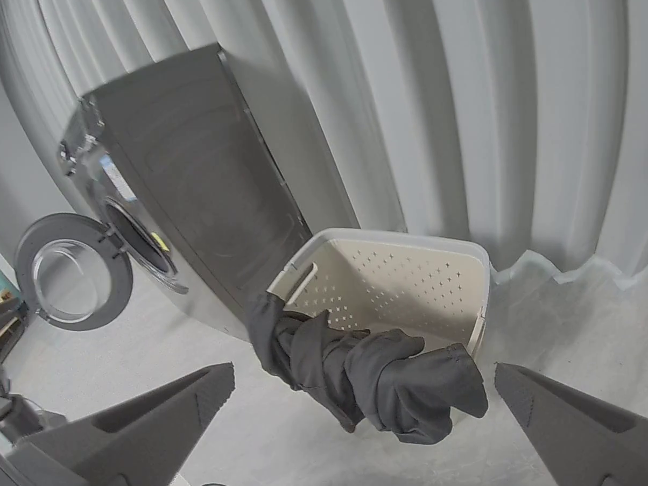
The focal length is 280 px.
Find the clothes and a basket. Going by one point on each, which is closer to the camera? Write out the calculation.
Clothes: pixel (368, 372), depth ≈ 34.8 cm
Basket: pixel (399, 277), depth ≈ 61.3 cm
Compare the depths: 34.8 < 61.3
Closer to the camera: clothes
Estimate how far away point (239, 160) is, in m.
0.725
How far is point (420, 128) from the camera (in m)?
0.598
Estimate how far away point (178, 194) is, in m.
0.570
